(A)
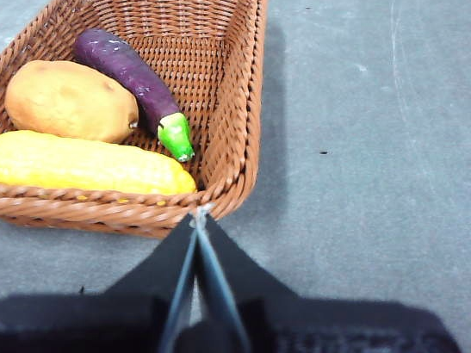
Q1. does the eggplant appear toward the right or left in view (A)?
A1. Left.

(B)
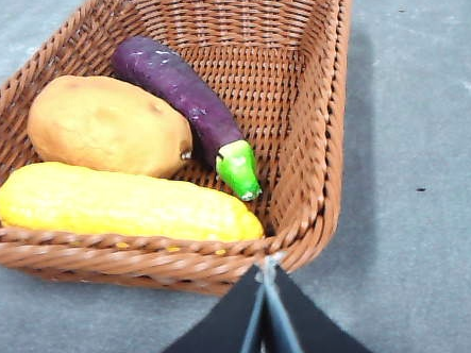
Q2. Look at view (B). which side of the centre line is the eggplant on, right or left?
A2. Left.

